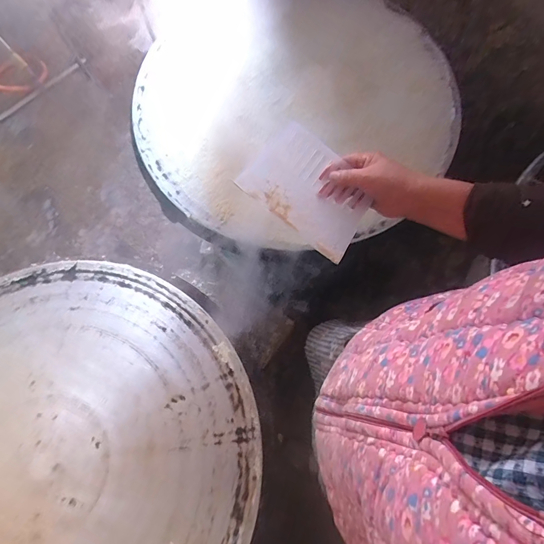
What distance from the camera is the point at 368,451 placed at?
292mm

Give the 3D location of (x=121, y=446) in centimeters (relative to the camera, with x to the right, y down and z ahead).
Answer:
(-22.6, 26.3, 53.5)

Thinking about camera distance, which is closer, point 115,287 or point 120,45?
point 115,287

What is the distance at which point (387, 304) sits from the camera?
1399mm

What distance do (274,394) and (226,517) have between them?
0.699 m

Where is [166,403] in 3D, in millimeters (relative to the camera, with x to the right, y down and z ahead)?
(-164, 204, 554)

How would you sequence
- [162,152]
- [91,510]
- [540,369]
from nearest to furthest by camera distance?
[540,369] < [91,510] < [162,152]

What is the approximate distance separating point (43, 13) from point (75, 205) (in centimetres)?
87.1

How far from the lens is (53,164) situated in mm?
1598

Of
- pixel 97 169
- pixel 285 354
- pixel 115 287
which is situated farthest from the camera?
pixel 97 169

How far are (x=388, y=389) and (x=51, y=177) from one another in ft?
5.678

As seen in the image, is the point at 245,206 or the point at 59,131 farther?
the point at 59,131

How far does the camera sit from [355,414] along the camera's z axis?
1.058 feet

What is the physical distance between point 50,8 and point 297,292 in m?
1.666

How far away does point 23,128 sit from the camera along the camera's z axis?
5.408 ft

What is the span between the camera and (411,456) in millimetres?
252

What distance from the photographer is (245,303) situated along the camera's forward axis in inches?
46.06

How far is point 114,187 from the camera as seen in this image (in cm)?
156.9

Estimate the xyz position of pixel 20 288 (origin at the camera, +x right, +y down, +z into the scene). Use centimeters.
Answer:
(-43.2, 2.8, 61.2)

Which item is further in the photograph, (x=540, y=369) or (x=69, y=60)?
(x=69, y=60)

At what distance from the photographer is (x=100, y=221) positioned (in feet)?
4.932

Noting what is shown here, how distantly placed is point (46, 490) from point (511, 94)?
51.09 inches

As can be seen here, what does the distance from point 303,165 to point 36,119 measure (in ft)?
5.834
